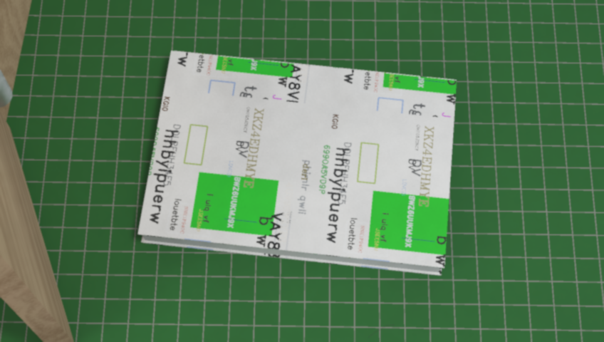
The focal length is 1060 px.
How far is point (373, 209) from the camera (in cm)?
66.7
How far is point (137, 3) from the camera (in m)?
0.742
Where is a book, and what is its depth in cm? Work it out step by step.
Position in the image: (302, 163)
Opposite edges: (154, 145), (449, 177)
Apparent size = √((449 − 154)² + (177 − 145)²) = 297 px
True size ≈ 19.0 cm
Depth = focal length × true size ÷ apparent size = 1060 × 19.0 ÷ 297 = 67.8 cm
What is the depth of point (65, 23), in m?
0.736
